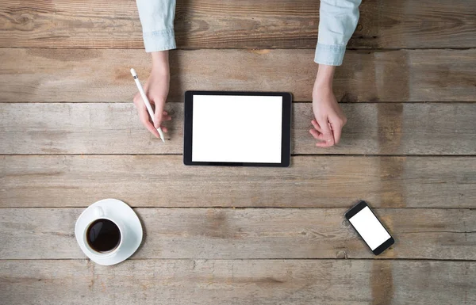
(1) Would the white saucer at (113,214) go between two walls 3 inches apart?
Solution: No.
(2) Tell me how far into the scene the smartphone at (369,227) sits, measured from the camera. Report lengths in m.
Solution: 1.286 meters.
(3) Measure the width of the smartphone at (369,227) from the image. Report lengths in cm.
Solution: 5.7 centimeters.
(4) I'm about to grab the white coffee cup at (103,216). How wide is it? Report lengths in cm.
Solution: 9.0 centimeters.
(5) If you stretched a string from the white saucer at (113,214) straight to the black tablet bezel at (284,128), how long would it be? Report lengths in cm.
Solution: 43.4 centimeters.
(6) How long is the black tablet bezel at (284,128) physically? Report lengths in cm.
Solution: 24.3 centimeters.
